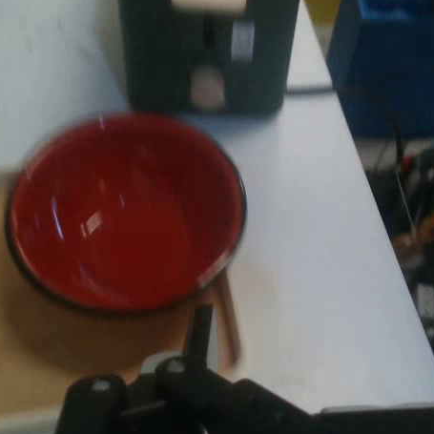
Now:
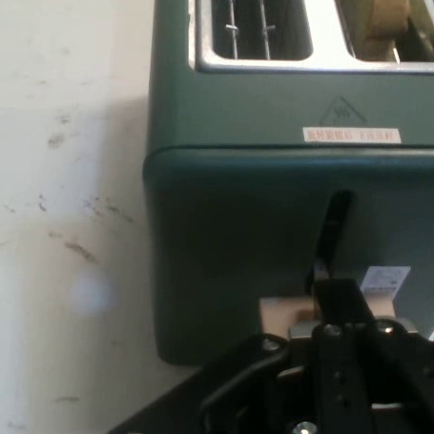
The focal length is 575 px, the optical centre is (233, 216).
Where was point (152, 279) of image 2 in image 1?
[123, 38]
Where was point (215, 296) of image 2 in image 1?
[156, 49]
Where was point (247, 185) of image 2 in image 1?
out of view
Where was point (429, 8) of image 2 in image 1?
out of view
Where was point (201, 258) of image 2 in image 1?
[146, 18]
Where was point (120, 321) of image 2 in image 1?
[109, 95]
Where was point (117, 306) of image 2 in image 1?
[107, 87]
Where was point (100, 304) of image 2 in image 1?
[97, 86]
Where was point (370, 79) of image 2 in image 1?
out of view
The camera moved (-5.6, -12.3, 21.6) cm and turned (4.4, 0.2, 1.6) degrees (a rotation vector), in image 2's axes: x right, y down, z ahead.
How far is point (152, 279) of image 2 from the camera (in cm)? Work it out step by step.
Match in image 1: (123, 38)
Lens distortion: small
With the camera's turn undone = (123, 38) rotated by (-4.4, -0.2, -1.6) degrees = (119, 88)
Parallax in y = 88 − 279 = -191 px
Pixels from centre = 88 − 216 = -128 px
Depth = (focal length × move down − pixels from centre × move ahead) ÷ parallax = (575 × (-12.3) − (-128) × 21.6) ÷ (-191) = (-7072.5 − (-2764.8)) ÷ (-191) = -4307.7 ÷ (-191) = 22.6 cm
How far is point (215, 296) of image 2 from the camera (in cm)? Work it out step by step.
Match in image 1: (156, 49)
Lens distortion: small
With the camera's turn undone = (156, 49) rotated by (-4.4, -0.2, -1.6) degrees = (151, 98)
Parallax in y = 98 − 296 = -198 px
Pixels from centre = 98 − 216 = -118 px
Depth = (focal length × move down − pixels from centre × move ahead) ÷ parallax = (575 × (-12.3) − (-118) × 21.6) ÷ (-198) = (-7072.5 − (-2548.8)) ÷ (-198) = -4523.7 ÷ (-198) = 22.8 cm
